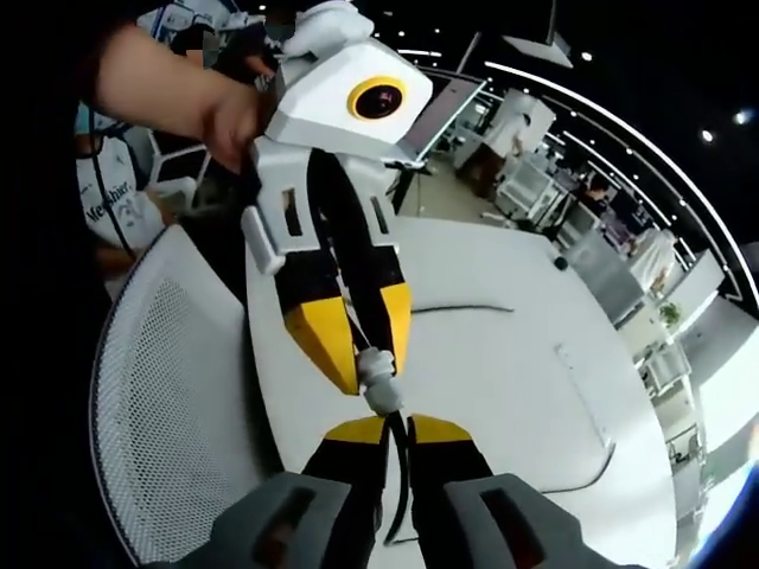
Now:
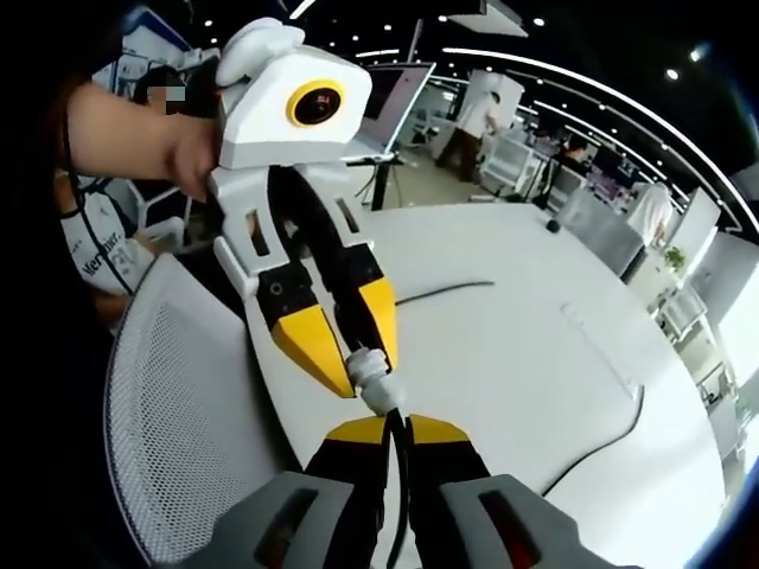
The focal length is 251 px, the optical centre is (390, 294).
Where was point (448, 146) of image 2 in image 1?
[471, 159]
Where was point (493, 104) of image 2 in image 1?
[523, 127]
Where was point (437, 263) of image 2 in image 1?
[445, 282]
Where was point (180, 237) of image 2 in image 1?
[190, 198]
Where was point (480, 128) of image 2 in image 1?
[506, 148]
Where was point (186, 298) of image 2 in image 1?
[190, 276]
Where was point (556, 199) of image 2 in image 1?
[567, 235]
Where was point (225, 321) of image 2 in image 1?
[226, 304]
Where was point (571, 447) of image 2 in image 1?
[540, 484]
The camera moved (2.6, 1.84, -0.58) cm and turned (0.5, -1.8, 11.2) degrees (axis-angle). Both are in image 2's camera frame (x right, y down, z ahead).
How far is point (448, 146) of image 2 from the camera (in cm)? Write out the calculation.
In image 1: (471, 159)
Lens distortion: too large to triangulate
Depth by eye ≈ 312.9 cm
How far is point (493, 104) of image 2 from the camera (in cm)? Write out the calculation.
In image 1: (523, 127)
Lens distortion: too large to triangulate
Depth by eye ≈ 241.5 cm
